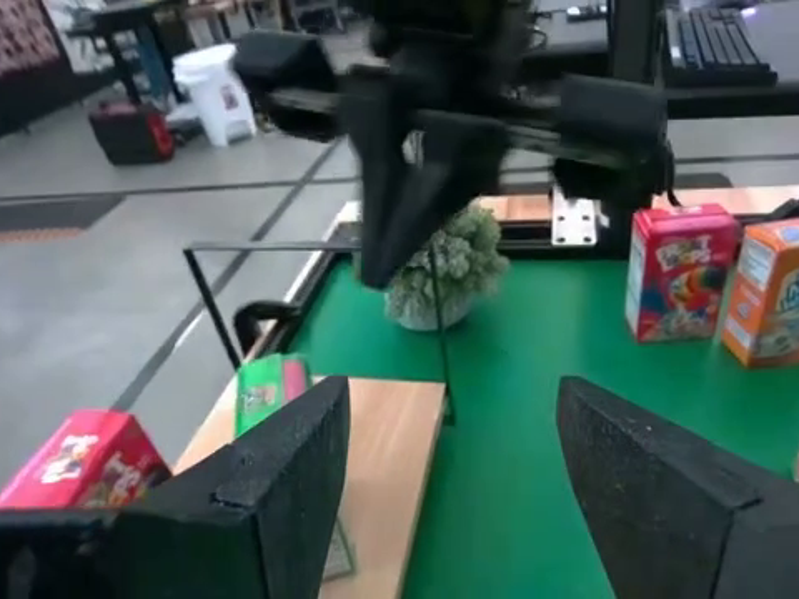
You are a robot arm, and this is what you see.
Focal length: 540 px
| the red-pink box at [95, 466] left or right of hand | left |
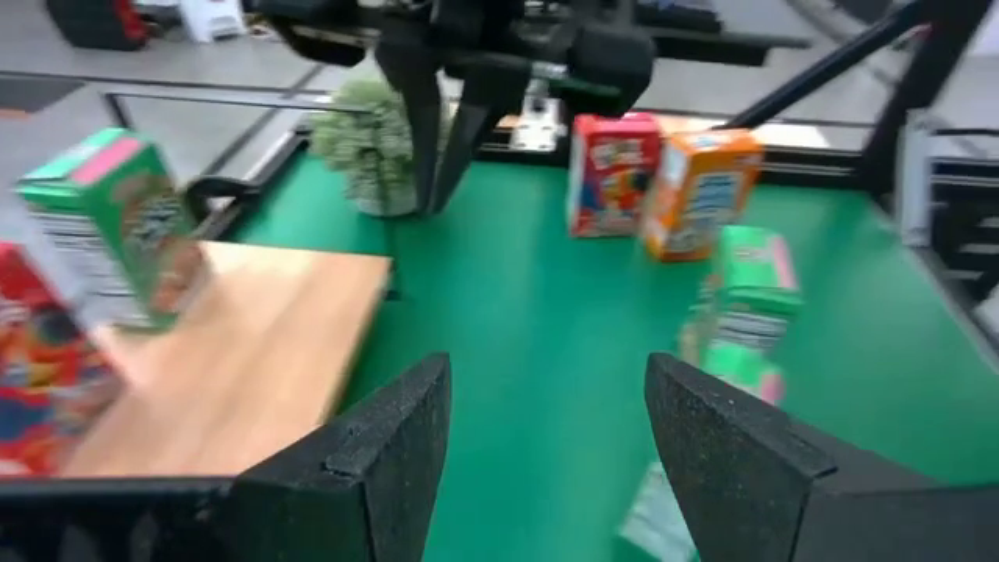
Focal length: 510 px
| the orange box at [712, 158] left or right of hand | right |
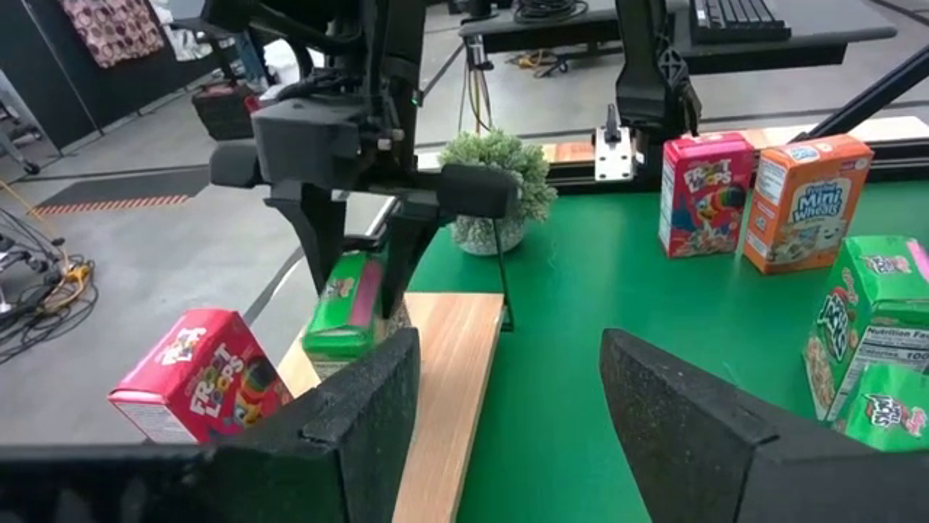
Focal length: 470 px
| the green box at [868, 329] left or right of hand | right |
